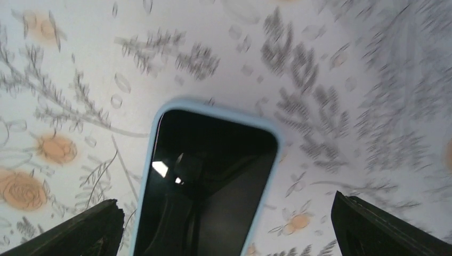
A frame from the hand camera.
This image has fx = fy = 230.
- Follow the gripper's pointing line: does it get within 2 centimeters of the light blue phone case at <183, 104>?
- No.
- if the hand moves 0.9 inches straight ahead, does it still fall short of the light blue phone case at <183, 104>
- Yes.
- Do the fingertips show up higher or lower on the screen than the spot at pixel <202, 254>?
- Higher.
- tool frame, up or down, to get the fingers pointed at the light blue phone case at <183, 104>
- Up.
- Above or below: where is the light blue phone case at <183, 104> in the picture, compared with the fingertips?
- Above.
